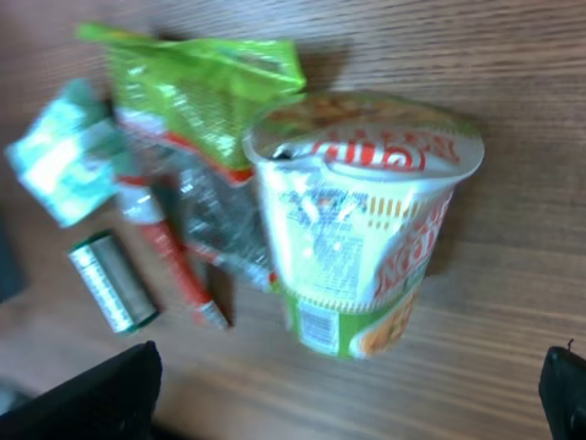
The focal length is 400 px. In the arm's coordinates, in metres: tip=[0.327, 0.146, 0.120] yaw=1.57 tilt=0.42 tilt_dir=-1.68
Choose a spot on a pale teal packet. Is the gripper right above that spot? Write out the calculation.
Pale teal packet: at (65, 153)
Going straight down, the gripper lands at: (426, 242)
Gap right in the image ≈ -0.278 m
Gap up in the image ≈ 0.004 m
Image right, in the arm's axes = (cos(yaw), sin(yaw)) = (cos(1.57), sin(1.57)) = (0.001, 1.000)
Image up, in the arm's axes = (-sin(yaw), cos(yaw)) = (-1.000, 0.001)
Move = gap right * image right + gap up * image up = -0.278 * (0.001, 1.000) + 0.004 * (-1.000, 0.001) = (-0.004, -0.278) m
Goal = tip + move = (0.327, 0.146) + (-0.004, -0.278) = (0.323, -0.132) m
Distance to move = sqrt((-0.004)^2 + (-0.278)^2) = 0.278 m
Lined up (within 0.02 m)? 0.278 >= 0.02, so no
